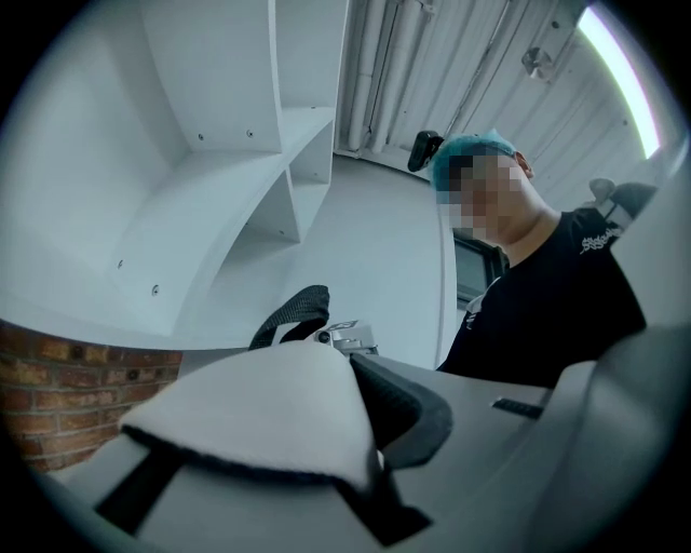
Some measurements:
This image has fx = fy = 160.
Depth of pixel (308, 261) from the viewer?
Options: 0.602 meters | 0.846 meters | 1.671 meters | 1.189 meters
0.846 meters
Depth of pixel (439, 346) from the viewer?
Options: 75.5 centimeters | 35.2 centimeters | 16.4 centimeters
75.5 centimeters
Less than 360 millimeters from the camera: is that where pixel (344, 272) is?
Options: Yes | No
No
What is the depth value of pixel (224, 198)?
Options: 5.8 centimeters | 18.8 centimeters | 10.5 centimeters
18.8 centimeters
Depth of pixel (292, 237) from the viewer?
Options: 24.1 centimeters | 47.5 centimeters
47.5 centimeters
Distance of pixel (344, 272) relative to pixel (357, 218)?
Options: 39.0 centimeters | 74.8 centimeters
39.0 centimeters
